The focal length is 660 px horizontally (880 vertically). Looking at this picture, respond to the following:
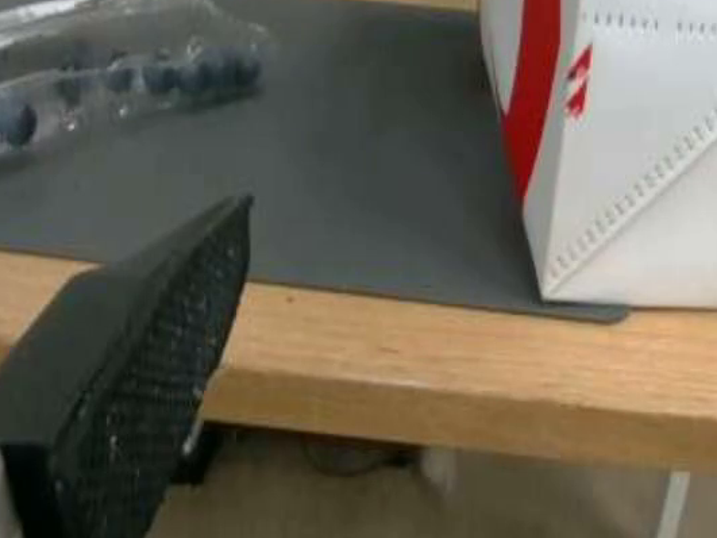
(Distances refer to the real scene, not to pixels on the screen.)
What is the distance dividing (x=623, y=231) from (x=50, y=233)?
262 mm

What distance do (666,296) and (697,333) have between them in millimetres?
17

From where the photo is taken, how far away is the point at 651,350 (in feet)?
0.848

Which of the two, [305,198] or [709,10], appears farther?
[305,198]

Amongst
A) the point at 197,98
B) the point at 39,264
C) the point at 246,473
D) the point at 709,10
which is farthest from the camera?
the point at 246,473

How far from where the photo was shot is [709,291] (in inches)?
10.64

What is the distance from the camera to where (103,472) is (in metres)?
0.081

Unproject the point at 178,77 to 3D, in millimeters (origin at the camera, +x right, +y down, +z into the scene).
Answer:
(-110, -90, 427)

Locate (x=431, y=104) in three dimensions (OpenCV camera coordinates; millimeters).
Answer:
(51, -86, 451)

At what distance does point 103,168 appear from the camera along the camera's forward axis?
1.248 feet

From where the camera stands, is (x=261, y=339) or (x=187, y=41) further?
(x=187, y=41)

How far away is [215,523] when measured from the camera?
1223 millimetres

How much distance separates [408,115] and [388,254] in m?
0.140

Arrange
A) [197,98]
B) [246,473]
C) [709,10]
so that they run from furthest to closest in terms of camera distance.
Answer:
[246,473], [197,98], [709,10]

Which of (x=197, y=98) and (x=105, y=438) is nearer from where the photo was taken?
(x=105, y=438)

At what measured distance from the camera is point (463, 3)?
0.646 metres

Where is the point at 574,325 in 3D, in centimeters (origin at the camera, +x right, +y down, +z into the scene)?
(9.3, 1.9, 27.3)

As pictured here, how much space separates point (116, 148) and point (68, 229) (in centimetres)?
7.2

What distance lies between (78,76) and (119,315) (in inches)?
14.91

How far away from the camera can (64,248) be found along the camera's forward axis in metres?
0.323

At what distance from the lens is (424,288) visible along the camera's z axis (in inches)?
11.62

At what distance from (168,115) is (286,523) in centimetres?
88.2

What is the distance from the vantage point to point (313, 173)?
376 millimetres
